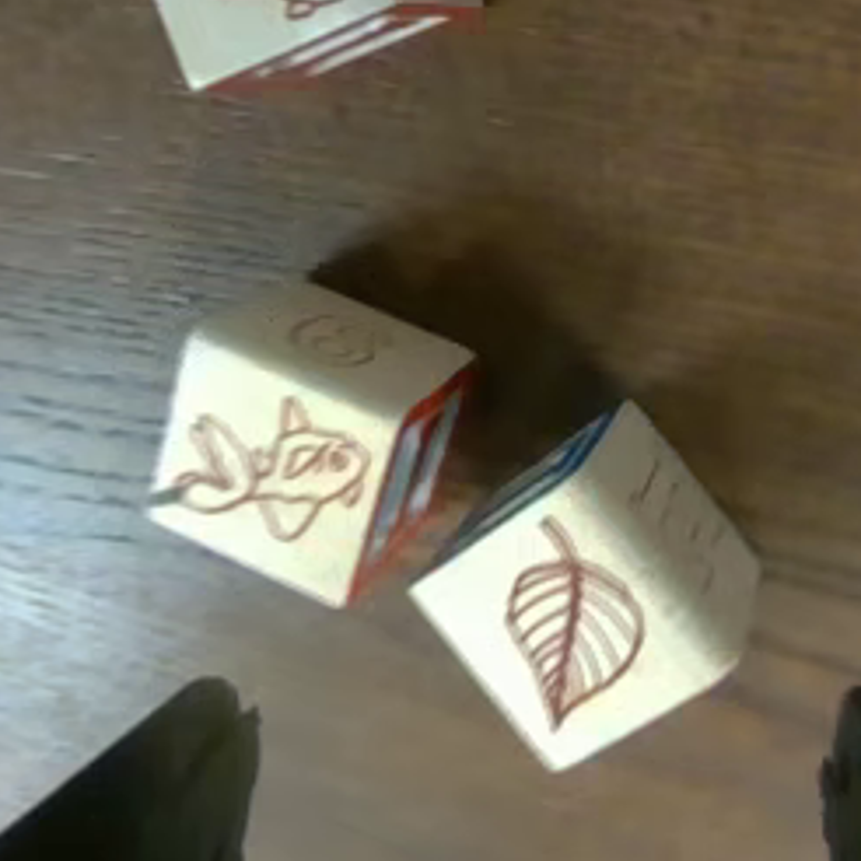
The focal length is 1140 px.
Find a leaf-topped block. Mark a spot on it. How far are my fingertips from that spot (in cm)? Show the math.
Where the fingertips would meet: at (530, 742), depth ≈ 9.5 cm
Leaf-topped block: at (586, 589), depth ≈ 13.7 cm
Ahead = object depth - fingertip depth = 13.7 - 9.5 = 4.2 cm
Right of the fingertips ≈ 0.7 cm
Down from the fingertips ≈ -0.3 cm
Distance = sqrt(ahead^2 + right^2 + down^2) = sqrt(4.2^2 + 0.7^2 + (-0.3)^2) = 4.3 cm
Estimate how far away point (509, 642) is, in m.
0.142
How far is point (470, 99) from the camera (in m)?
0.161
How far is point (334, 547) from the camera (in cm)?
14.6
